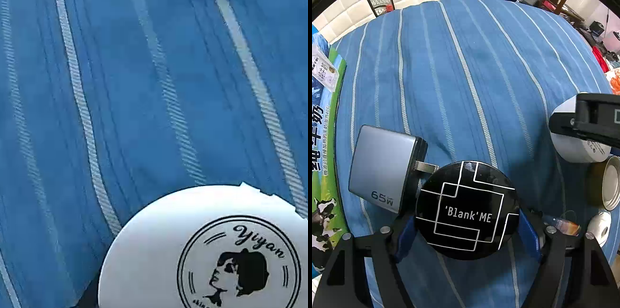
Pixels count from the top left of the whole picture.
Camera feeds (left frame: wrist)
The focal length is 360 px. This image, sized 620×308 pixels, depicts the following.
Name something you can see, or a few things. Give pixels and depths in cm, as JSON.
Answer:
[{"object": "white purifying cream jar", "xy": [218, 299], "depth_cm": 8.5}]

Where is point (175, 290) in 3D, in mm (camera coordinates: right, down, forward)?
(5, 35, 88)

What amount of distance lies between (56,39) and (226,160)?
0.09 metres

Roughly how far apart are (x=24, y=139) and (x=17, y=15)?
2.53 inches

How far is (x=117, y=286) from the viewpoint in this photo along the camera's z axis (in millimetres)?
93

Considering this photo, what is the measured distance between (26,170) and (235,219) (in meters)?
0.10

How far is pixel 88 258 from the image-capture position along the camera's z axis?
5.34 inches

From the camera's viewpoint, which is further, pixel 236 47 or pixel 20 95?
pixel 20 95

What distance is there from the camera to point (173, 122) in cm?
13.0

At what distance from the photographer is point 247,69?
4.89 inches

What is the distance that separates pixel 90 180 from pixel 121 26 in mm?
63

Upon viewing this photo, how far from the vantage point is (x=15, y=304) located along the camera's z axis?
5.73 inches

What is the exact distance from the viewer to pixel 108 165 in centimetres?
13.7

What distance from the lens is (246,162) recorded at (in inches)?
4.76

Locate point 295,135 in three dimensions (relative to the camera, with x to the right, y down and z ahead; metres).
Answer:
(0.048, -0.007, 0.117)

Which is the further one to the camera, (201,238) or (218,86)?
(218,86)

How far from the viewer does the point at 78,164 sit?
14.1 cm

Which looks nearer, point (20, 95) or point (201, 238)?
point (201, 238)
